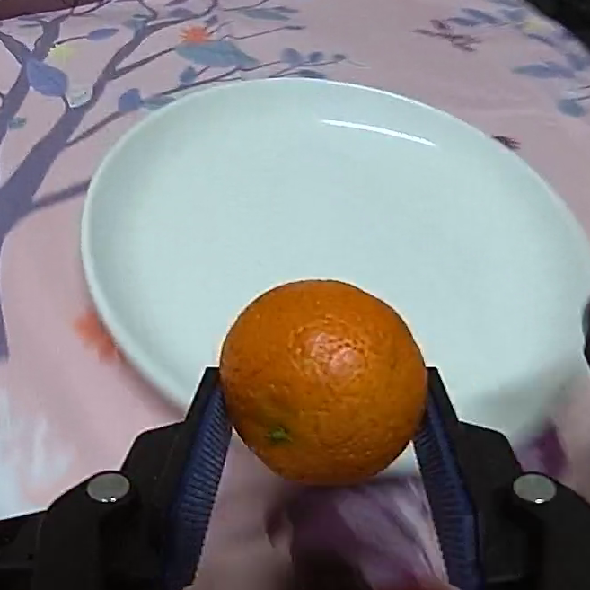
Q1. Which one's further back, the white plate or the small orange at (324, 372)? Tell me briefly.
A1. Looks like the white plate.

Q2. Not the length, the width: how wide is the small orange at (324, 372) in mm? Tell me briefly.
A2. Around 46 mm, I'd say.

